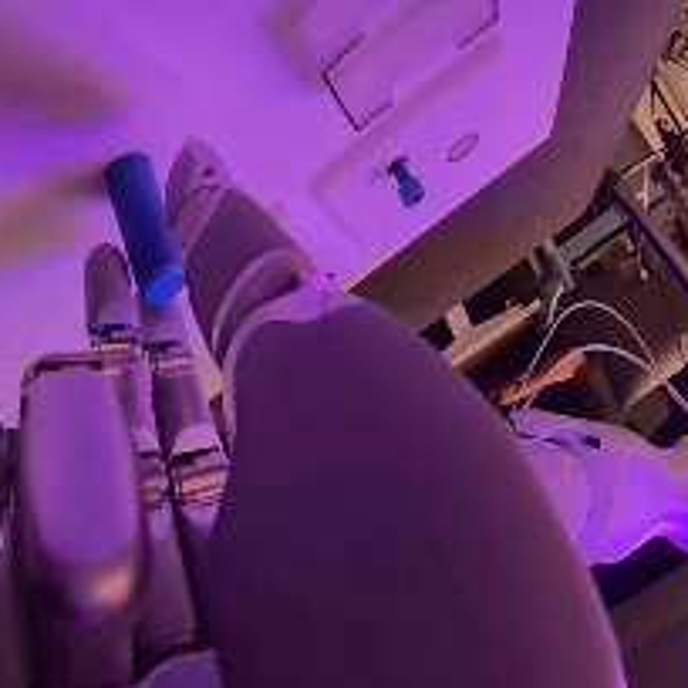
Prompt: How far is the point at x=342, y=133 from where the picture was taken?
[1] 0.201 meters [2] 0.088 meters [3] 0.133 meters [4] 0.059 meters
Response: 1

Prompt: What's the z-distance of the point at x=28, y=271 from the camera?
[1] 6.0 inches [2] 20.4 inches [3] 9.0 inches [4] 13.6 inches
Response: 1

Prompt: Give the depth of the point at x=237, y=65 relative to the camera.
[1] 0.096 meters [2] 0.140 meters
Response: 2

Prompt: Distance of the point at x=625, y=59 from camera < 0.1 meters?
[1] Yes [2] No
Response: 2

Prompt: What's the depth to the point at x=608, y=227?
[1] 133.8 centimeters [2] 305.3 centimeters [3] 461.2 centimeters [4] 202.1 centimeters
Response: 1

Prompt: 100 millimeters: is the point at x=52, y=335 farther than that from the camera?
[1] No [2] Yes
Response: 2

